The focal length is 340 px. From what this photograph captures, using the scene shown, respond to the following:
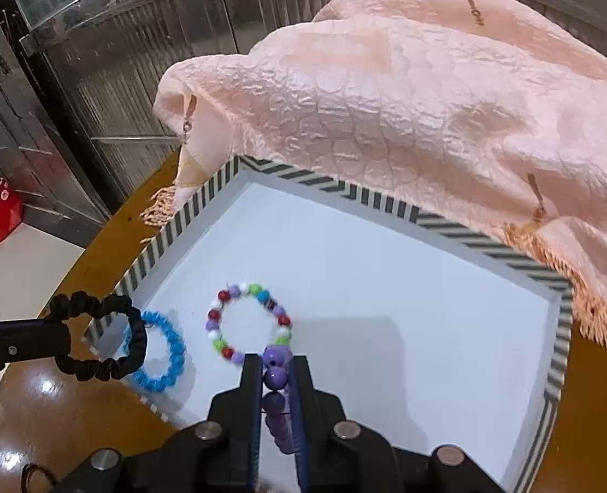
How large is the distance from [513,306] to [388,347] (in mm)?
115

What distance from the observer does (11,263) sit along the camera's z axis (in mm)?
1545

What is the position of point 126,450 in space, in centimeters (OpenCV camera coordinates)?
(-13.2, 15.3, 19.2)

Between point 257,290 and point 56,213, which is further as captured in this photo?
point 56,213

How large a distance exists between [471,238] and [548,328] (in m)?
0.100

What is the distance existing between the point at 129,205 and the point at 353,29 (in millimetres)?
343

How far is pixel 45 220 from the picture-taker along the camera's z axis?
5.675ft

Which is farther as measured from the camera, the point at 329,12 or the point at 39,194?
the point at 39,194

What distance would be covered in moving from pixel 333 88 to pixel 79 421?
0.358 m

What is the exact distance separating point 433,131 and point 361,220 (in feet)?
0.336

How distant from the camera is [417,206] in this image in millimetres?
254

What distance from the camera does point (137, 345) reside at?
0.592 ft

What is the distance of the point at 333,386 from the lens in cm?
21.3

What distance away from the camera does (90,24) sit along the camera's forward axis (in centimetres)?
60.8

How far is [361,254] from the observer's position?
0.276 metres

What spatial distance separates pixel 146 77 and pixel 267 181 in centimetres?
66.5

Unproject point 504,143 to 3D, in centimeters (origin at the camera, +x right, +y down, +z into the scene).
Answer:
(18.6, -9.8, 25.8)

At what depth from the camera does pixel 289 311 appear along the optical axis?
251 millimetres

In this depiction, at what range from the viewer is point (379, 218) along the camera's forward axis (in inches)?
11.21

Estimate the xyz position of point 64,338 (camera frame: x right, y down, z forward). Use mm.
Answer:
(-134, 49, 148)

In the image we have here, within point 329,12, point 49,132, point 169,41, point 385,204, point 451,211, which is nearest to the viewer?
point 385,204

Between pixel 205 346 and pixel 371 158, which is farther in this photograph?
pixel 371 158

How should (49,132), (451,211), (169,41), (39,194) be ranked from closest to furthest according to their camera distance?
(451,211) → (169,41) → (49,132) → (39,194)
